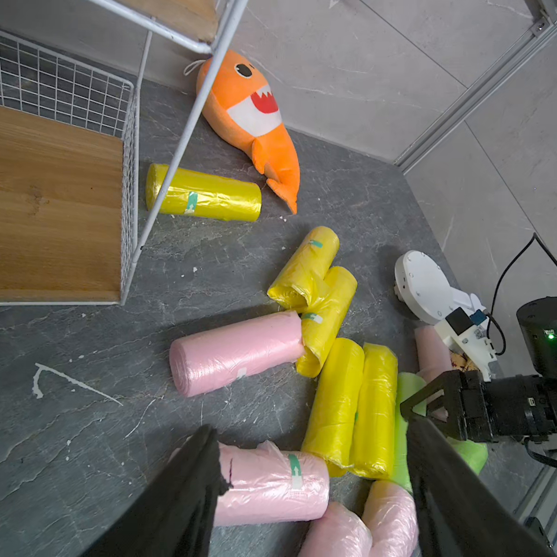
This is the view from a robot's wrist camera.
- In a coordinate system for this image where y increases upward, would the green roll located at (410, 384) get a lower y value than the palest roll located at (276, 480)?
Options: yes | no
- no
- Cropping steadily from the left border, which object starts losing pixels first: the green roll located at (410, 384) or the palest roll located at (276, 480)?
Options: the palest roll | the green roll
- the palest roll
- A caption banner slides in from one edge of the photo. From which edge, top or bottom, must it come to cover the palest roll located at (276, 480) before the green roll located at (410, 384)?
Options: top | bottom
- bottom
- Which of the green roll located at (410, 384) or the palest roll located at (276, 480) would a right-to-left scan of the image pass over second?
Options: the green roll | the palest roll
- the palest roll
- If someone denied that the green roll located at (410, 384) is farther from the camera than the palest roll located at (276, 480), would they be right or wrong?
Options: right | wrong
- wrong
